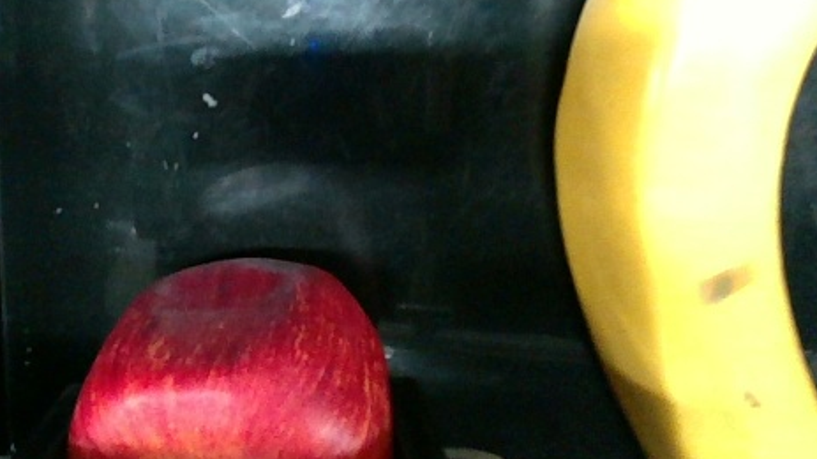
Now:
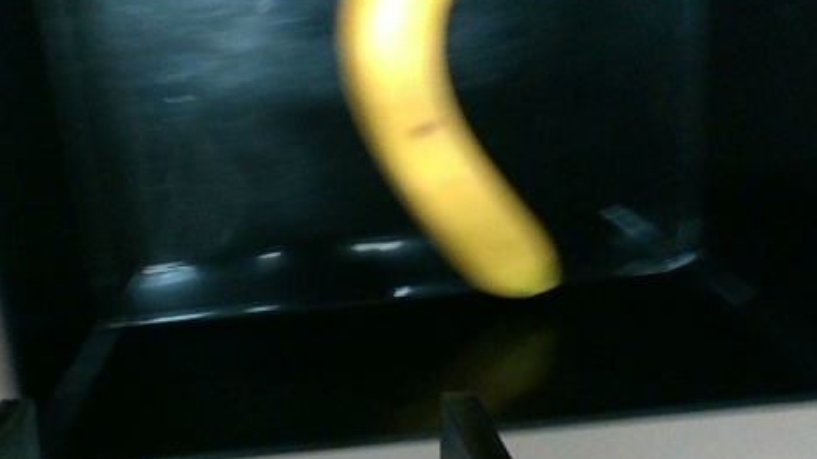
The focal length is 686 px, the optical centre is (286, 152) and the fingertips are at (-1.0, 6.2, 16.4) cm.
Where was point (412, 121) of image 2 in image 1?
[717, 266]
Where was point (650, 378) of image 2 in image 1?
out of view
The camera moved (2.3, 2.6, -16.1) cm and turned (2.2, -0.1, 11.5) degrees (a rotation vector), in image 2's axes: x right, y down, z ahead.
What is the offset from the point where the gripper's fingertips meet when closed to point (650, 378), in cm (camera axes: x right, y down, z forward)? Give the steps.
In image 1: out of view, so can't triangulate
Estimated depth ≈ 26.5 cm
Right of the camera ≈ 14.2 cm
Down from the camera ≈ 8.8 cm
From the fingertips = (right, down, depth) - fingertips = (14.2, 8.8, 26.5) - (-1.0, 6.2, 16.4) = (15.2, 2.6, 10.1) cm
Between the fingers? no
